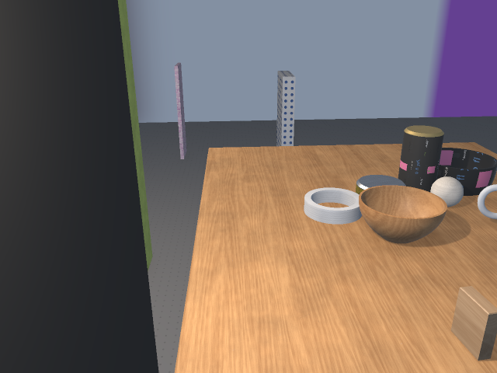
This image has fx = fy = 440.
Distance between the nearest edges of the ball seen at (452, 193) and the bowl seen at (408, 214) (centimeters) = 8 cm
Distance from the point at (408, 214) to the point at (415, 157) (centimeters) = 13 cm
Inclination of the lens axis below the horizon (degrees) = 22 deg
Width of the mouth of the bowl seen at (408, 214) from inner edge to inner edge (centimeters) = 12 cm
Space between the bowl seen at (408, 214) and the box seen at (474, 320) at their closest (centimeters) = 15 cm
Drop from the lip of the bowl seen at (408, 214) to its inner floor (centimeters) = 5 cm
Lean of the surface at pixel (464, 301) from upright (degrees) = 0 deg
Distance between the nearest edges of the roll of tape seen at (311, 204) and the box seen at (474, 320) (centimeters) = 26 cm
